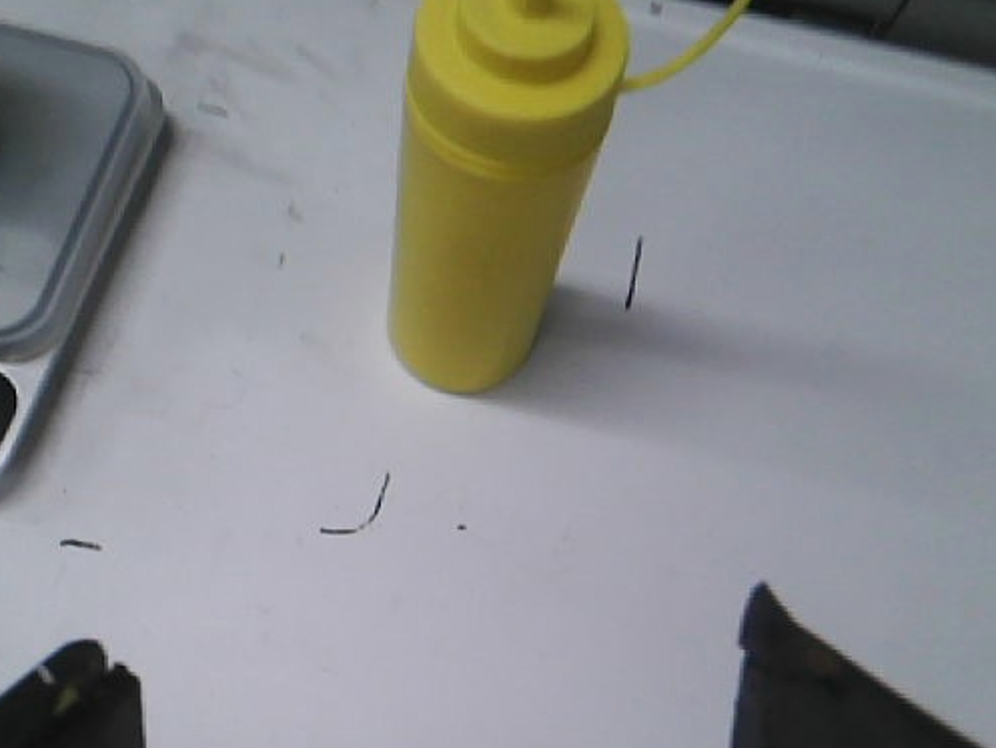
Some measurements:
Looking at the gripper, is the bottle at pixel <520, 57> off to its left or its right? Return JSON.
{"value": "right"}
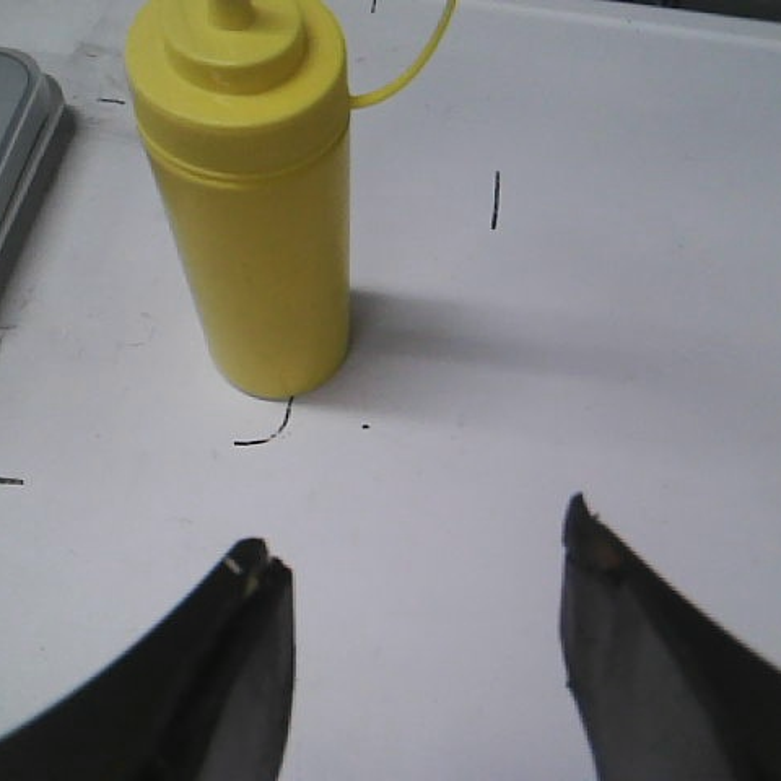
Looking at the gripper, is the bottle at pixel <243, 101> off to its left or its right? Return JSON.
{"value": "left"}
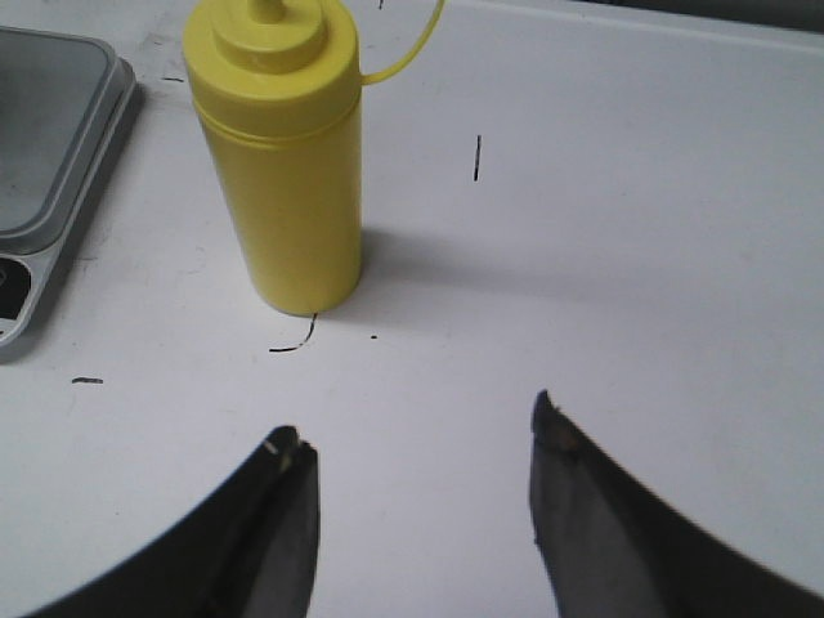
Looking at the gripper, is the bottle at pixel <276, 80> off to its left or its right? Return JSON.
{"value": "left"}
